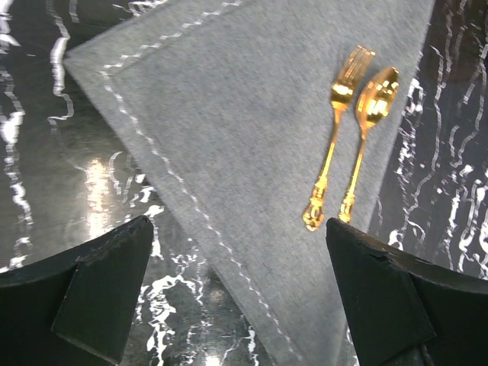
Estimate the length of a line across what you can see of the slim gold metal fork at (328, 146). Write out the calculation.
Physical size ≈ 20.7 cm
Edges: (305, 224), (360, 46)
Apparent size = √((360 - 305)² + (224 - 46)²) = 186 px
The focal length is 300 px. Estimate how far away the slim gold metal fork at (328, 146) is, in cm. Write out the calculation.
Depth = focal length × physical size / apparent size = 300 × 20.7 / 186 = 33.4 cm
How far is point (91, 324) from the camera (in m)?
0.088
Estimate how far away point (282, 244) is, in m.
0.338
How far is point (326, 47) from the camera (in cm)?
31.7
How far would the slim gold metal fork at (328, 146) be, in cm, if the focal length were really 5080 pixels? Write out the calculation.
Depth = focal length × physical size / apparent size = 5080 × 20.7 / 186 = 565.4 cm
